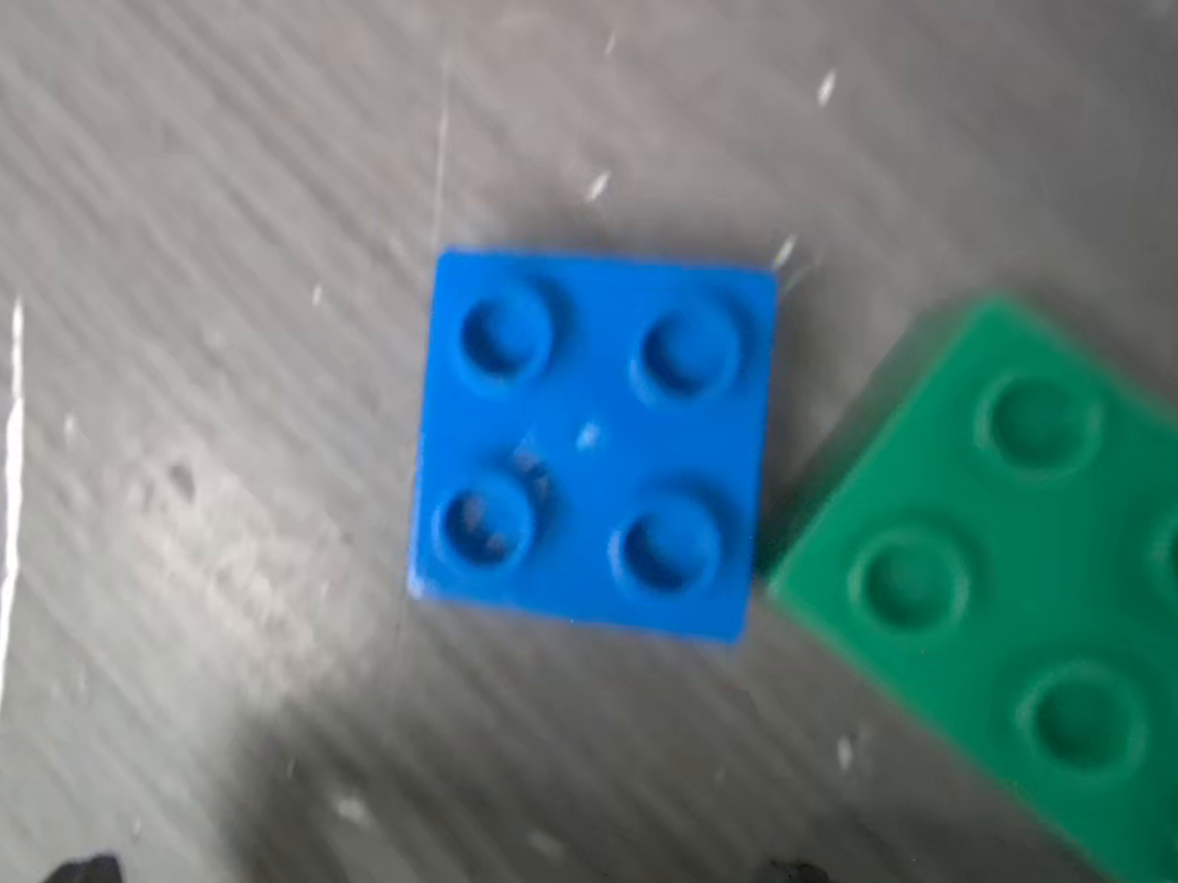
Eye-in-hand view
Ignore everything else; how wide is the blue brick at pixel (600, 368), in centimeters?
Around 3.0 cm across.
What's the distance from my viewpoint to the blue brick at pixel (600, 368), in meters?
Roughly 0.084 m.
